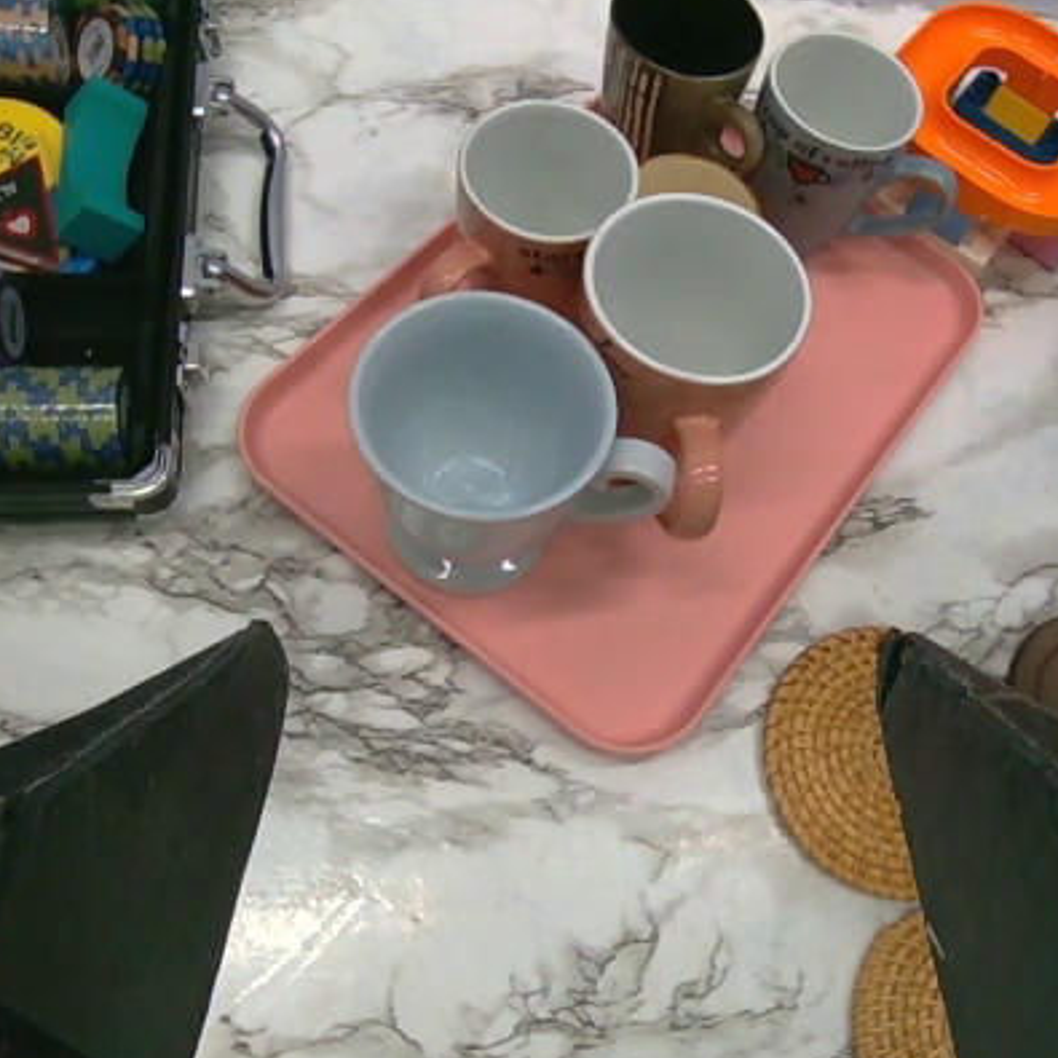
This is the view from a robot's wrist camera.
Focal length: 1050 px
The estimated width of the pale blue cup located at x=839, y=111 is 0.078 m.
Between the pinkish-brown cup located at x=697, y=298 and the pale blue cup located at x=839, y=111, the greater distance from the camera belongs to the pale blue cup.
The image puts the pink tray at a depth of 0.420 m.
